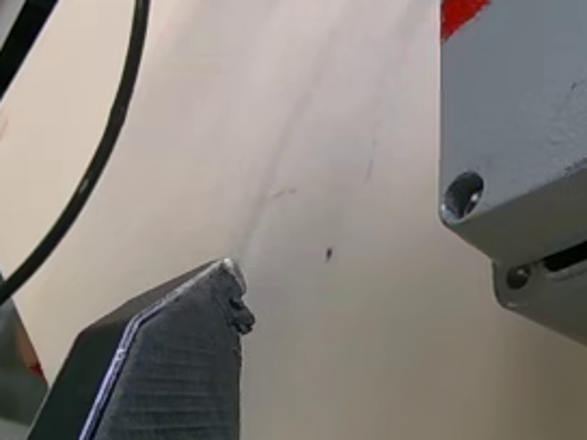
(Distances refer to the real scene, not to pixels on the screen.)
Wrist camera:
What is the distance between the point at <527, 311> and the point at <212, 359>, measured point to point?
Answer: around 51 millimetres
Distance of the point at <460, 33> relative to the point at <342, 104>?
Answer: around 126 millimetres
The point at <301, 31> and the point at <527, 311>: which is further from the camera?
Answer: the point at <301, 31>
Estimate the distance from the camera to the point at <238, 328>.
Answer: around 111 millimetres
